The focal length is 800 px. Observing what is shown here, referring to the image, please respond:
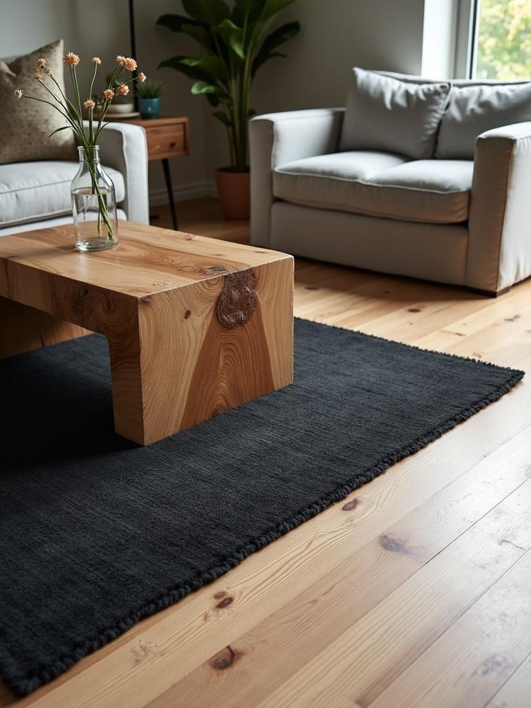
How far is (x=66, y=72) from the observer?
4.37m

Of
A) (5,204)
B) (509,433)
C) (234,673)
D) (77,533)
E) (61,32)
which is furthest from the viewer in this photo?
(61,32)

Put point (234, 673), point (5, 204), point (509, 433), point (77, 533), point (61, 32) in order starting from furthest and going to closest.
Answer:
point (61, 32)
point (5, 204)
point (509, 433)
point (77, 533)
point (234, 673)

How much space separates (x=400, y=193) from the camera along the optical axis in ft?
10.6

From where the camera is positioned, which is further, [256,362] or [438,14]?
[438,14]

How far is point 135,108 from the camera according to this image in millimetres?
4492

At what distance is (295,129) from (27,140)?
1198 mm

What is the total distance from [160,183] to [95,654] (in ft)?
13.6

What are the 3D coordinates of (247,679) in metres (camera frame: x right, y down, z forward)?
(-0.03, 0.51, 1.26)

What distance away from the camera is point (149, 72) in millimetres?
4844

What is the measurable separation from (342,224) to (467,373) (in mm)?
1276

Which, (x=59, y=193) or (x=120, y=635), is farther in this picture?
(x=59, y=193)

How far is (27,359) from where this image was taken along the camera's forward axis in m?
2.57

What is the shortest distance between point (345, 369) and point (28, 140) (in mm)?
1768

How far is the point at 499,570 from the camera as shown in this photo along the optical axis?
1514mm

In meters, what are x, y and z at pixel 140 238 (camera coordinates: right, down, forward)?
(-0.39, -0.36, 2.48)

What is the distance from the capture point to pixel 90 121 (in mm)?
2299

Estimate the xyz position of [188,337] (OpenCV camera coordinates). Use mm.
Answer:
(-192, -42, 2002)

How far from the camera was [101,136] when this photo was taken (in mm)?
3439

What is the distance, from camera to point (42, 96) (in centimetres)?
336

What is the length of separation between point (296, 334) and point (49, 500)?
125cm

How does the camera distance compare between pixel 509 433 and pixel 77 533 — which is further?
pixel 509 433

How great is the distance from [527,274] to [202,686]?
2570 millimetres
